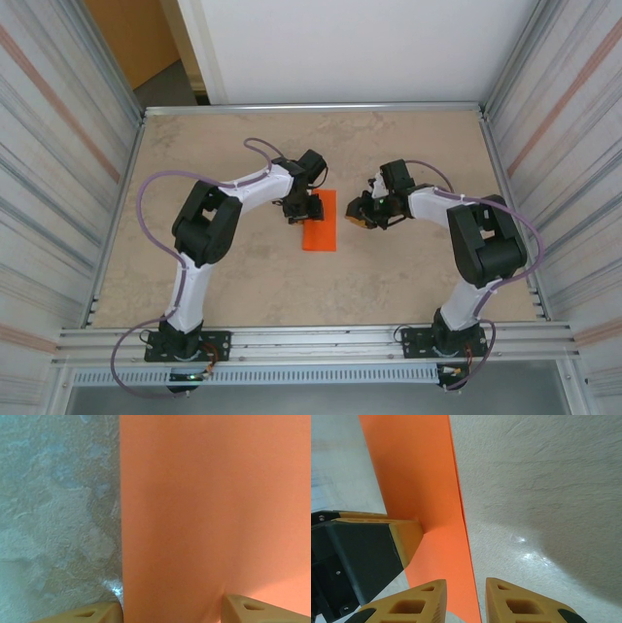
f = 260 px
Input: gripper to the paper @ (233, 473) move?? left right up down fwd back
I need it in centimetres. Answer in JSON. Use signs: + is right and up and forward.
Output: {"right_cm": 1.9, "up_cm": 4.9, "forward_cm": 0.3}
